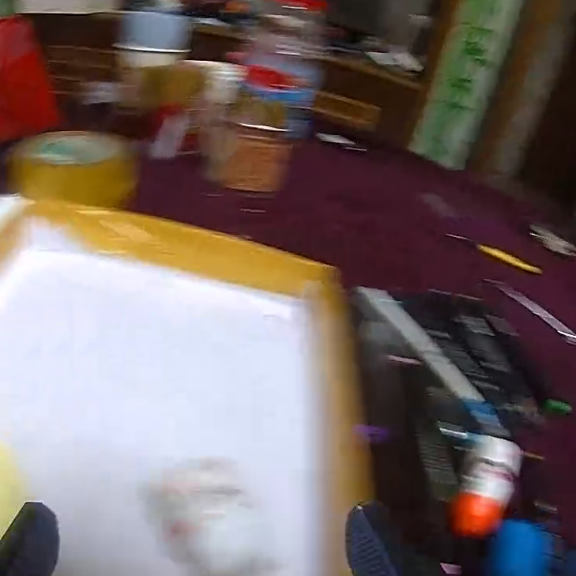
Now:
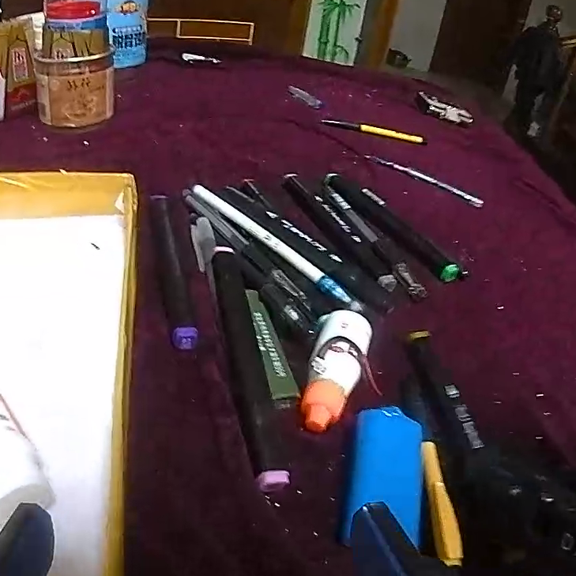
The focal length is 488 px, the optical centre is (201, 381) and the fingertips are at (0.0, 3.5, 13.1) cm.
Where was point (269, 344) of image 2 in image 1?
[428, 451]
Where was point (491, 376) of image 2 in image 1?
out of view
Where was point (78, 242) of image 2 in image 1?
[270, 319]
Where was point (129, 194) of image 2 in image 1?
[333, 288]
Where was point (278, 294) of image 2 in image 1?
[433, 406]
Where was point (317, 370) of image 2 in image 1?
[473, 485]
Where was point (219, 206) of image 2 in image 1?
[385, 312]
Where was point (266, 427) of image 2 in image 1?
[429, 524]
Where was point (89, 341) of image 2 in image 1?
[290, 423]
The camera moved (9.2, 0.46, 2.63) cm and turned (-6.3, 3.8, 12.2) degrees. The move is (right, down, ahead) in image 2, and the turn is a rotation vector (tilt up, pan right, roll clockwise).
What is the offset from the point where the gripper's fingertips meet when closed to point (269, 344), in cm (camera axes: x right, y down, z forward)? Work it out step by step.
In image 1: (428, 451)
Lens distortion: too large to triangulate
Estimated depth ≈ 25.3 cm
Right of the camera = (x - centre x) * depth / focal length = (269 - 201) * 25.3 / 488 = 3.5 cm
Down from the camera = (y - centre y) * depth / focal length = (344 - 381) * 25.3 / 488 = -1.9 cm
Offset = (right, down, depth) - fingertips = (3.5, -1.9, 25.3) - (0.0, 3.5, 13.1) = (3.5, -5.4, 12.2) cm
Between the fingers? no
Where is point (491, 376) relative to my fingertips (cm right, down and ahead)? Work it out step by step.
In image 1: out of view, so can't triangulate
Estimated depth ≈ 27.0 cm
Right of the camera ≈ 18.4 cm
Down from the camera ≈ -0.3 cm
Offset = (right, down, depth) - fingertips = (18.4, -0.3, 27.0) - (0.0, 3.5, 13.1) = (18.4, -3.8, 13.9) cm
Between the fingers? no
